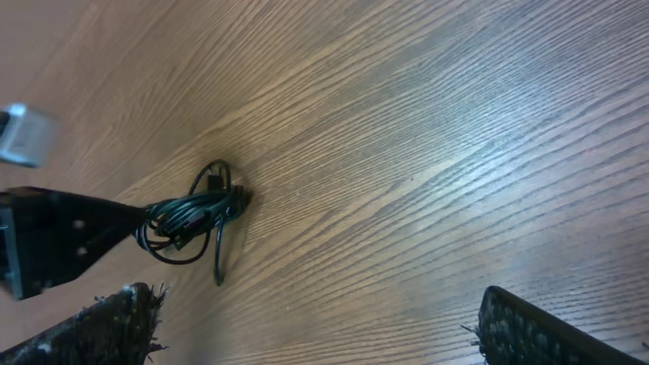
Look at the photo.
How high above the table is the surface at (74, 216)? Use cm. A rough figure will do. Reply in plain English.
Relative to the table, the height of the surface at (74, 216) is 18 centimetres.

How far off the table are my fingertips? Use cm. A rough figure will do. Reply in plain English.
The tool tip's height over the table is 21 centimetres.

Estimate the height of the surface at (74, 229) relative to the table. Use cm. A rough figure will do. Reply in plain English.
Relative to the table, the height of the surface at (74, 229) is 18 centimetres.

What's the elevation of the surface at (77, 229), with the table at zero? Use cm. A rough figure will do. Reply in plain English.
Measured up from the table, the surface at (77, 229) is at 18 centimetres.

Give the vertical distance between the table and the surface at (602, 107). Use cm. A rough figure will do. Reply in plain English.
The surface at (602, 107) is 0 centimetres above the table.

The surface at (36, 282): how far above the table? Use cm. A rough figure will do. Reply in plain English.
Relative to the table, the height of the surface at (36, 282) is 20 centimetres.

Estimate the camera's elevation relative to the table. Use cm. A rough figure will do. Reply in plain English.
The lens's height over the table is 29 centimetres.

